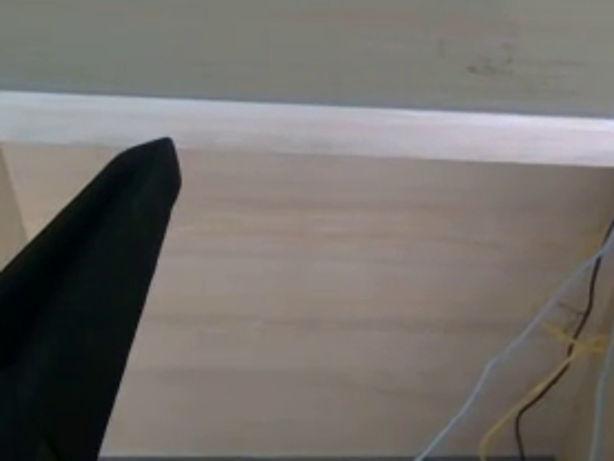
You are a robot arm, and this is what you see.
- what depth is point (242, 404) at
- approx. 106.8 centimeters
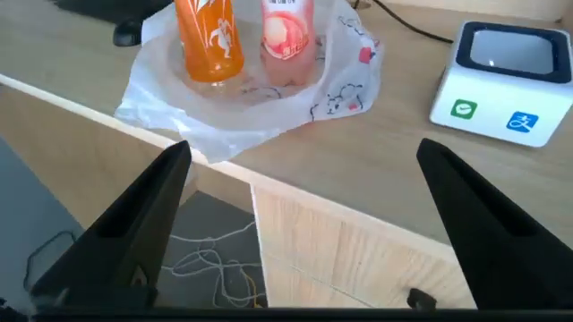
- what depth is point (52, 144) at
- approx. 86.1 centimeters
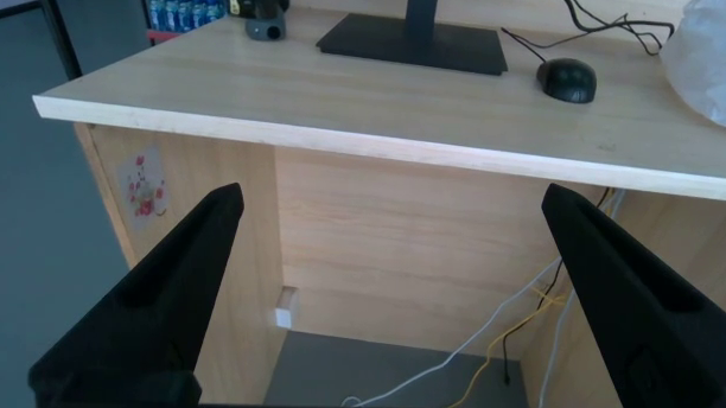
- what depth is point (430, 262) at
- approx. 94.4 centimeters
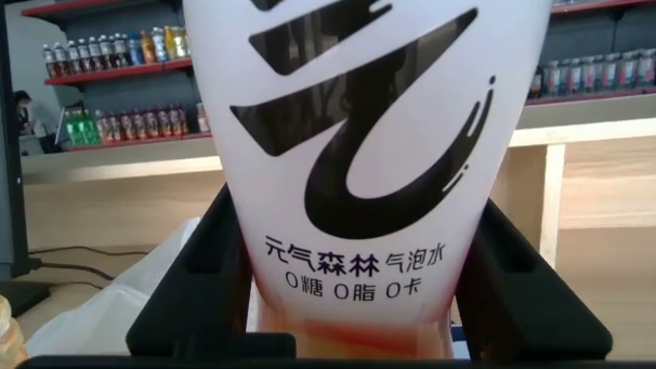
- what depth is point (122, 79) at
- approx. 208.7 centimeters
